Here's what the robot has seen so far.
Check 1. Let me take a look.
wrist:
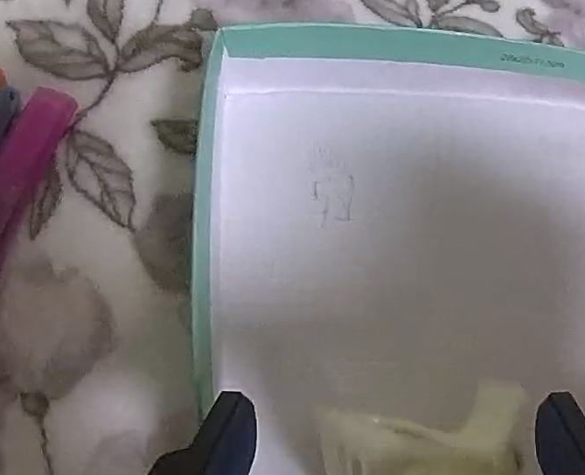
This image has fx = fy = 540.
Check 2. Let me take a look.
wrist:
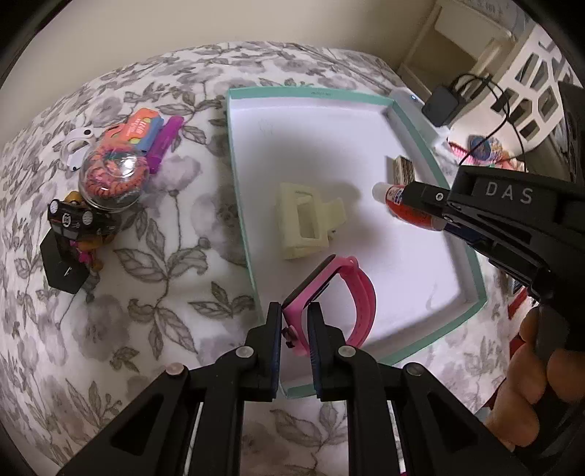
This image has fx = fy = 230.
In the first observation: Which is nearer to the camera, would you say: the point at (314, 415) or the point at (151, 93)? point at (314, 415)
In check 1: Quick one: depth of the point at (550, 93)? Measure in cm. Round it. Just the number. 19
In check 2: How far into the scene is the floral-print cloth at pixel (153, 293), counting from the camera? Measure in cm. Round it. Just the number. 15
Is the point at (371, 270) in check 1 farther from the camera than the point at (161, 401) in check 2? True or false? true
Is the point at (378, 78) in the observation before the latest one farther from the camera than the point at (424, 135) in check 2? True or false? false
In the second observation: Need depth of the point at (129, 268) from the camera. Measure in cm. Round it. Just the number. 16
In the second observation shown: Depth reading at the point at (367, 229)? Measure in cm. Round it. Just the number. 20
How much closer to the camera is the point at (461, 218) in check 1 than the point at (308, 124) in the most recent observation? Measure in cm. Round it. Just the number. 5
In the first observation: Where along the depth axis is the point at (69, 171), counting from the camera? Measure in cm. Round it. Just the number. 18
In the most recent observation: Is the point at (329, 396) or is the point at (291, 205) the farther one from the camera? point at (291, 205)
